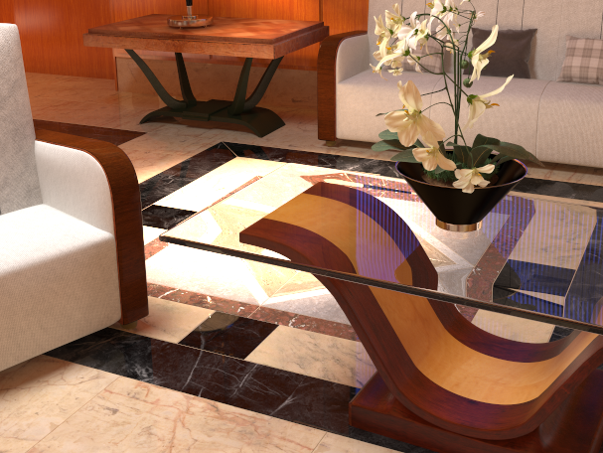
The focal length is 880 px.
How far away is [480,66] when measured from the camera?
6.89 feet

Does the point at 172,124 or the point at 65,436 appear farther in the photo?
the point at 172,124

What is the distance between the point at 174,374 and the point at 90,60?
4.53 m

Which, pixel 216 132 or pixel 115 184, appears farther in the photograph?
pixel 216 132

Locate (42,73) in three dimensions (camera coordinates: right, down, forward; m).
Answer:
(-2.07, -1.22, 6.88)

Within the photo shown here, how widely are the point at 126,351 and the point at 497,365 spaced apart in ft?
3.63

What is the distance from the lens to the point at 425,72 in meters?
4.66

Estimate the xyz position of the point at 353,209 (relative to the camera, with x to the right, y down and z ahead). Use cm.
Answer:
(14, -5, 248)

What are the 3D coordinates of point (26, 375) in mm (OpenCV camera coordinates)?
(-812, 436, 2624)

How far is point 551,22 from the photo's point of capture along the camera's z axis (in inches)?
175

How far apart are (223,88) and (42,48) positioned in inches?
73.5

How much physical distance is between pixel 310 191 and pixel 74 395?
0.89 metres

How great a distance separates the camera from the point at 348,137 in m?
4.71

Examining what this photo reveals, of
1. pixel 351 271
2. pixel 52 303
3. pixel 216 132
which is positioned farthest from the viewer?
pixel 216 132

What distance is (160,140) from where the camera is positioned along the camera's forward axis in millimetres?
4974

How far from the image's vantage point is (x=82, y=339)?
282 cm

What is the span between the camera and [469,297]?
6.43 ft

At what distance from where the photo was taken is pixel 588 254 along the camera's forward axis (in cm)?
217

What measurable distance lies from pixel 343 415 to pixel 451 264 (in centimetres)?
57

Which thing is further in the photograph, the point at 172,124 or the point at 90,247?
the point at 172,124

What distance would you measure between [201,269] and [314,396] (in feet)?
3.12

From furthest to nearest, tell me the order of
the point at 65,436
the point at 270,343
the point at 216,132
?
the point at 216,132
the point at 270,343
the point at 65,436

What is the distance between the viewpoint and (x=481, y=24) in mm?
4608
